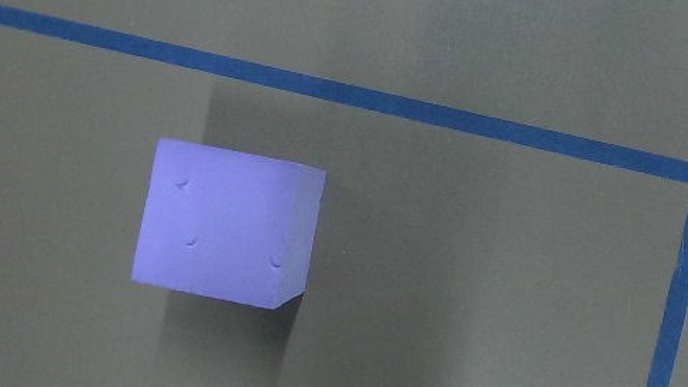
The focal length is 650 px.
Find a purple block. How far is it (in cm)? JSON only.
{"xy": [229, 215], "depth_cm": 26.5}
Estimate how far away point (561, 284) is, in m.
0.313
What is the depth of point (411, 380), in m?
0.317
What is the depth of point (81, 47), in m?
0.335
